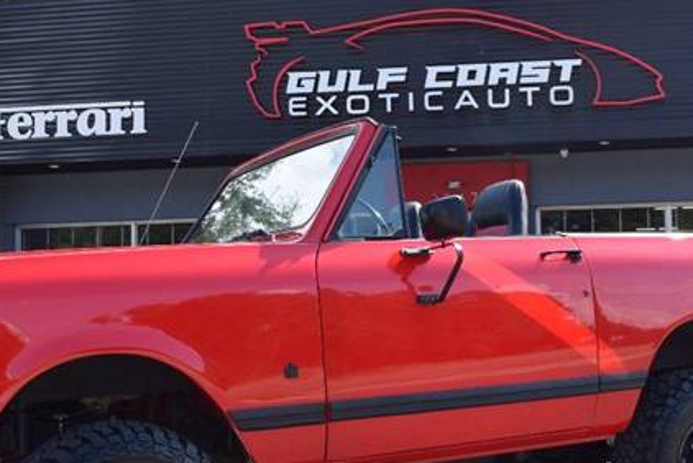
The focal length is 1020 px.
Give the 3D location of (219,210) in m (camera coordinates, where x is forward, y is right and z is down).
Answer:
(5.37, -0.66, -0.10)

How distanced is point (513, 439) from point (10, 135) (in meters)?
11.3

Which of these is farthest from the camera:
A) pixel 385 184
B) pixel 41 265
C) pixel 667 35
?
pixel 667 35

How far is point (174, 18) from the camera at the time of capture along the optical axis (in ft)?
46.1

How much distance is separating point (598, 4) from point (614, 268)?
30.7ft

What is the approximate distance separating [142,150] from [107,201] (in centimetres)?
152

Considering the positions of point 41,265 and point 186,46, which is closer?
point 41,265

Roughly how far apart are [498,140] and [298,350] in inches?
381

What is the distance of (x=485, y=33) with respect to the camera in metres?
13.4

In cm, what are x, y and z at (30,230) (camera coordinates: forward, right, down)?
(1530, -462, 0)

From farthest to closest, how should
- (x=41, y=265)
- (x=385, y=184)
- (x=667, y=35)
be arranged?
1. (x=667, y=35)
2. (x=385, y=184)
3. (x=41, y=265)

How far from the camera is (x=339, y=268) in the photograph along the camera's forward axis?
13.5 ft

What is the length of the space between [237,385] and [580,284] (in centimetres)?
167

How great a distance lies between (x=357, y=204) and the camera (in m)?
4.38

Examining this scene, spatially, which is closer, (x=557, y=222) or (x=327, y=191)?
(x=327, y=191)

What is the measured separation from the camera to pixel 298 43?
45.1 feet

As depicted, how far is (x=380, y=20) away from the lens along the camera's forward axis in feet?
44.5

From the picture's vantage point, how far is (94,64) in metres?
14.1

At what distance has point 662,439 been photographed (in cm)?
466

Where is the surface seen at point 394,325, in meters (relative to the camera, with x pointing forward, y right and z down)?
(4.15, 0.20, 0.39)

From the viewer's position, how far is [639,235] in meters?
4.92

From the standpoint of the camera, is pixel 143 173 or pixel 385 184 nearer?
pixel 385 184

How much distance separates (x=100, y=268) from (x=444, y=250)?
4.68ft
